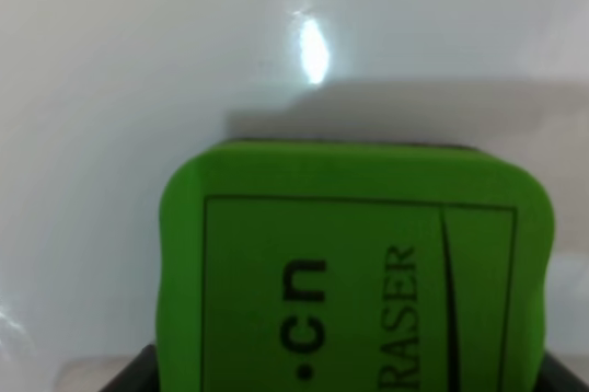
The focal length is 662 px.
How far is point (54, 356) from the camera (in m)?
0.12
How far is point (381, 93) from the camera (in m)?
0.11
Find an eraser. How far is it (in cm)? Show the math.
Position in the image: (350, 303)
Edge pixels: (159, 303), (544, 303)
Apparent size = 544 - 159 = 385 px
Physical size: about 5.1 cm
Distance from the camera = focal length * physical size / apparent size = 662 * 5.1 / 385 = 8.8 cm
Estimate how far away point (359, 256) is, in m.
0.09
